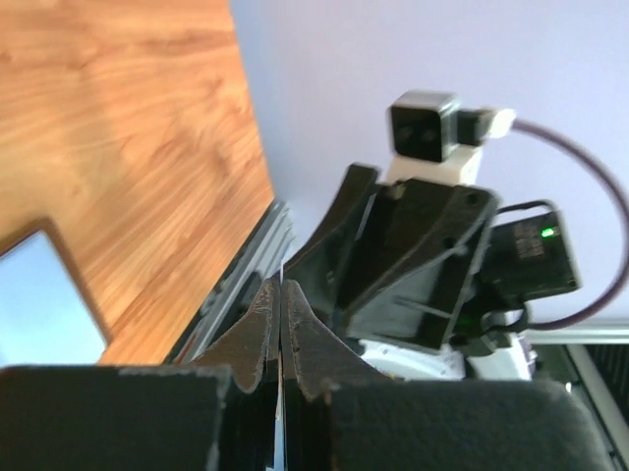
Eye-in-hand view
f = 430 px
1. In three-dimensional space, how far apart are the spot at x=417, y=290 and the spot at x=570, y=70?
52.9 cm
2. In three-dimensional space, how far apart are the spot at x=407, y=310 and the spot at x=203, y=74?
39.2 cm
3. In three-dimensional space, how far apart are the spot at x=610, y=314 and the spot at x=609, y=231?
16.1 cm
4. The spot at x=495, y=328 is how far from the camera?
35.7 cm
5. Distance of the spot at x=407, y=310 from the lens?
23.7 cm
